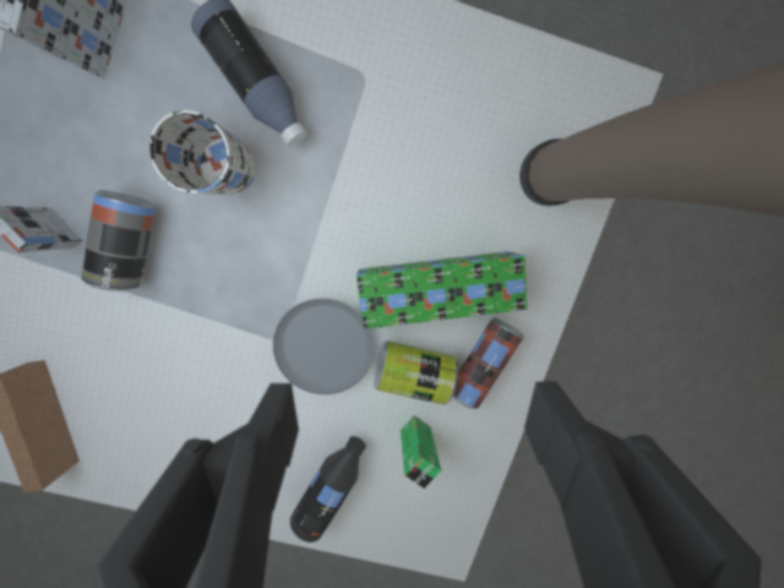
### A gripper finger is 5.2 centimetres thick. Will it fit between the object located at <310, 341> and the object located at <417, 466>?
yep

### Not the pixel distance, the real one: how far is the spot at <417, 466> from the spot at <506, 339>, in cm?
21.1

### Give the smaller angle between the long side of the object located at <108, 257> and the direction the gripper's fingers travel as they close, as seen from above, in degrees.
73

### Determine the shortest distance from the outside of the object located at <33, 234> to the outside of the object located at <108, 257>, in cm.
3.6

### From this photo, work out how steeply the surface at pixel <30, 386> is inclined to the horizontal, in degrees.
90

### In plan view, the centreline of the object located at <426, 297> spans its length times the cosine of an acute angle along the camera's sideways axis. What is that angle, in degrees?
7

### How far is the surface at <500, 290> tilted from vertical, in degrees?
90

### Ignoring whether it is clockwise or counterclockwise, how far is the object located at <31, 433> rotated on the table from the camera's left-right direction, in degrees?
82

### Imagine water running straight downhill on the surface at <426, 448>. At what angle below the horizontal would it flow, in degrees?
90

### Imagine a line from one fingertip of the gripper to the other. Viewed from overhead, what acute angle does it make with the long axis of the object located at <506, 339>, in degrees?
61

